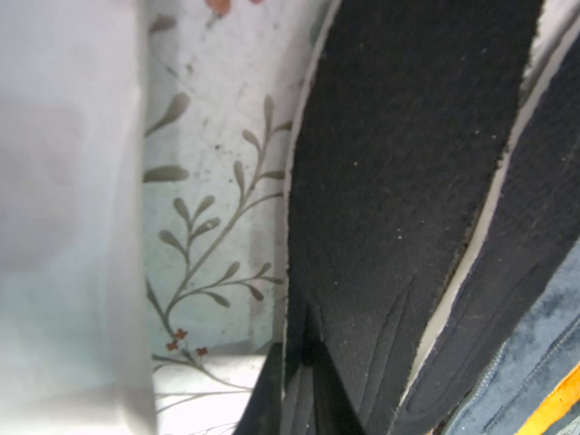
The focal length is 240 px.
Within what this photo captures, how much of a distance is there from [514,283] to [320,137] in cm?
13.4

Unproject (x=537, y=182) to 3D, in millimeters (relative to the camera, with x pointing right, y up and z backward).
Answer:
(104, 14, -99)

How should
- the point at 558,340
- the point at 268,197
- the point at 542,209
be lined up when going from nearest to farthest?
1. the point at 268,197
2. the point at 542,209
3. the point at 558,340

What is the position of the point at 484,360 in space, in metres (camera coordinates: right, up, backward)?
(0.122, -0.084, -0.148)

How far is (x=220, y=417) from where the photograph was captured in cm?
10.4

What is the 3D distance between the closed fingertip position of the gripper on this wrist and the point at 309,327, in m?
0.017

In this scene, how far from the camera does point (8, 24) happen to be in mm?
44

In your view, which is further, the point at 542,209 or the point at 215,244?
the point at 542,209

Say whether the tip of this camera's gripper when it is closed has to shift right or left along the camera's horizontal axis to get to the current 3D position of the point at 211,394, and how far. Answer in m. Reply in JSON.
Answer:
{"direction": "left", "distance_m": 0.034}

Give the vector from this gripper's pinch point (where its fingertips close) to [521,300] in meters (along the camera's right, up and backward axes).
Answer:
(0.125, 0.007, -0.036)

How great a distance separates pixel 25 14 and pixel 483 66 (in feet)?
0.326

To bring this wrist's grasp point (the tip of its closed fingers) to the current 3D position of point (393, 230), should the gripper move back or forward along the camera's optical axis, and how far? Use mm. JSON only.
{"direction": "back", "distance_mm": 17}

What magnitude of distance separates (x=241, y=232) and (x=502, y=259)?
4.81 inches

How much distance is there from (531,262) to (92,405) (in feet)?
0.626

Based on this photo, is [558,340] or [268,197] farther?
[558,340]

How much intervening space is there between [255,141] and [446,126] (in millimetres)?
54

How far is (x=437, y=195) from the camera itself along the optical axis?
0.248ft

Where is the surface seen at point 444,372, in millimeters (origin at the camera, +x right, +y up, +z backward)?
(89, -83, -136)

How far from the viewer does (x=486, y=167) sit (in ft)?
0.241

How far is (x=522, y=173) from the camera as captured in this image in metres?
0.094

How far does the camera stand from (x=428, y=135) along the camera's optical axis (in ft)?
0.221

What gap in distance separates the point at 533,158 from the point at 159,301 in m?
0.144

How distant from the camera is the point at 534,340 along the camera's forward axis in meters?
0.157

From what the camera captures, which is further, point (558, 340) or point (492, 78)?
point (558, 340)

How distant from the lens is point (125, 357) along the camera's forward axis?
73 millimetres

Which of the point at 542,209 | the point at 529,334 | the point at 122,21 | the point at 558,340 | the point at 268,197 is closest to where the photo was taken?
the point at 122,21

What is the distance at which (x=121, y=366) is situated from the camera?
7.3 centimetres
